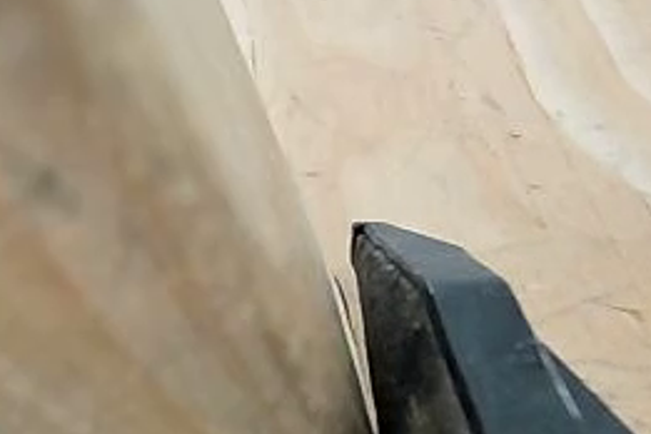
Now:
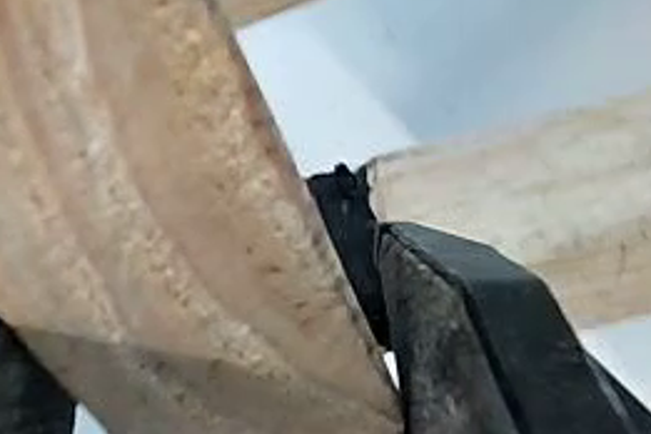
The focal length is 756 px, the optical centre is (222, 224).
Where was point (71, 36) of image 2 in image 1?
moved
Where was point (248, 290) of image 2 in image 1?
moved
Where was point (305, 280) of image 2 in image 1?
moved
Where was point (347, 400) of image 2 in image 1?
moved
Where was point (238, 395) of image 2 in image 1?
moved
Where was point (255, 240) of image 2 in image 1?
moved
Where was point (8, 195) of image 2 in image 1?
moved
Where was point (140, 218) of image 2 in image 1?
moved
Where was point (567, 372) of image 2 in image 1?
on the gripper
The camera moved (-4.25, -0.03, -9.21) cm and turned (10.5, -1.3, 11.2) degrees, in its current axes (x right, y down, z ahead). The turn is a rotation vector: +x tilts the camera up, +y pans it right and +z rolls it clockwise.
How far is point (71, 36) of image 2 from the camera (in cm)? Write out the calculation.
In image 1: it moved, so can't triangulate
Depth by eye ≈ 6.0 cm
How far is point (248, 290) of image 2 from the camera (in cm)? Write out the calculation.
In image 1: it moved, so can't triangulate
Depth by eye ≈ 7.1 cm
